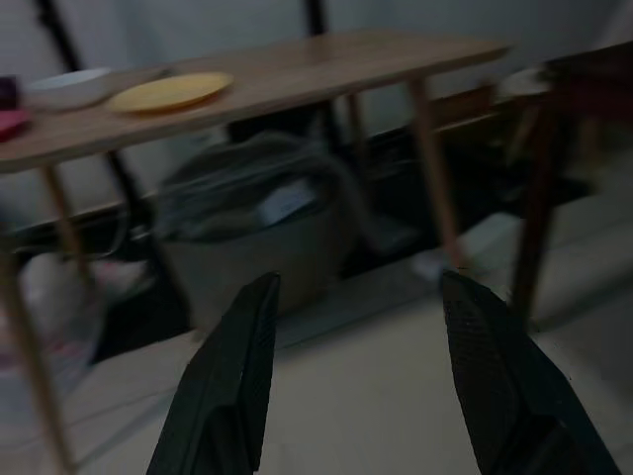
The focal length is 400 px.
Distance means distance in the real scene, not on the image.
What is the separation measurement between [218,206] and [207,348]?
0.876m

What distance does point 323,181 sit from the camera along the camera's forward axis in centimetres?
97.5

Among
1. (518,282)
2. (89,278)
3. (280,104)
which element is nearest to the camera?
(280,104)

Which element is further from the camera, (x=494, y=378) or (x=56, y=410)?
(x=56, y=410)

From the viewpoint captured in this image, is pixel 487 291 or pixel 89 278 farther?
pixel 89 278

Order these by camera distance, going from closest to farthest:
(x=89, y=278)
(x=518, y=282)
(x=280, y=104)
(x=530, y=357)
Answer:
(x=530, y=357) → (x=280, y=104) → (x=518, y=282) → (x=89, y=278)

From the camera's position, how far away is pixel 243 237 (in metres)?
0.887

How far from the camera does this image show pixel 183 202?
3.138 ft

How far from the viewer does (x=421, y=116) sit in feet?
2.669

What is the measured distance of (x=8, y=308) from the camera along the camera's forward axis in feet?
2.229

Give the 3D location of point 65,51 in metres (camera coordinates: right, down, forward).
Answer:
(-0.698, -0.497, 1.111)

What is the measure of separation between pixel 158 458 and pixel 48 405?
35.46 inches

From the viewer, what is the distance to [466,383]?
9.1 cm

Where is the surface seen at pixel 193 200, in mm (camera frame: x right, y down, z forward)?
(-295, -73, 954)

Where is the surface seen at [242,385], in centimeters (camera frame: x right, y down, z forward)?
(-1.3, 2.8, 7.2)

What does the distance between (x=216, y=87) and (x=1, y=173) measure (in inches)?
14.03

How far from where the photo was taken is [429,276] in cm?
113.6

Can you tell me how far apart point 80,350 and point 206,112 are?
2.529 ft

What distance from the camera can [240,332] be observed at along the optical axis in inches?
3.22

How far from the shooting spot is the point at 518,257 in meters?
0.815

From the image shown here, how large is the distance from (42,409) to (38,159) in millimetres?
487

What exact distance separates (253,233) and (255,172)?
0.177 m

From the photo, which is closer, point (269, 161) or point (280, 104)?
point (280, 104)
